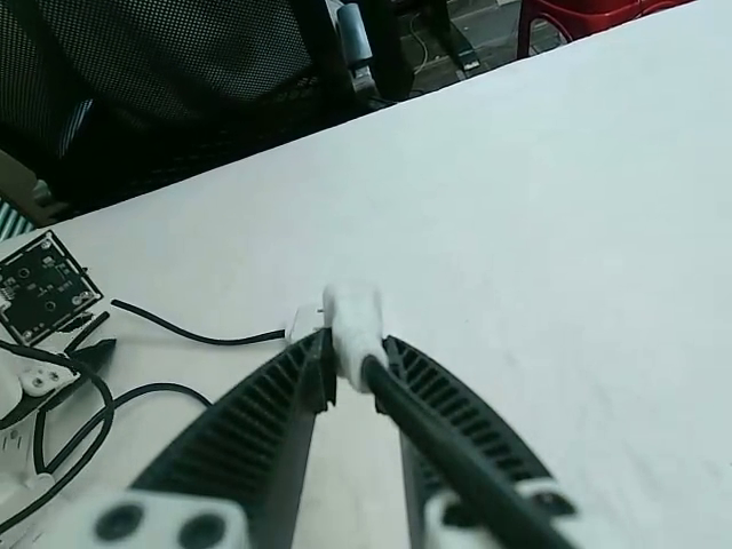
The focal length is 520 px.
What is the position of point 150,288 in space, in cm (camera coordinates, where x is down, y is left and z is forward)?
(1.5, 14.5, 36.2)

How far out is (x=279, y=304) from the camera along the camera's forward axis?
1.069 feet

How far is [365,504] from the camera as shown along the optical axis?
241mm

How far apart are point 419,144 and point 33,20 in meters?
0.35

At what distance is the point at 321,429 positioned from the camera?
270mm

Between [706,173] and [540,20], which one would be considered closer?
[706,173]

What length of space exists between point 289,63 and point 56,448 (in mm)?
399

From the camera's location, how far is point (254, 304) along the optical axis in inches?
13.04

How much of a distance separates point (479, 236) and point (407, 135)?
108 mm

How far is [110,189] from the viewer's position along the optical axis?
58.2cm

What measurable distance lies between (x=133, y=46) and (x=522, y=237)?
395mm

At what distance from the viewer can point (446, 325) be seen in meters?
0.28

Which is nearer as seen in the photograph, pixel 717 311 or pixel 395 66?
pixel 717 311

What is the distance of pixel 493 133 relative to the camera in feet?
1.16

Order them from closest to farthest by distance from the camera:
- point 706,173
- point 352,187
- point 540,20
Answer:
point 706,173 < point 352,187 < point 540,20

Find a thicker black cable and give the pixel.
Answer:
(458, 439)

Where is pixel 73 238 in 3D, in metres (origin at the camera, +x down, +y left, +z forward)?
(-0.023, 0.227, 0.415)

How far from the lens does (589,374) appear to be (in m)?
0.25
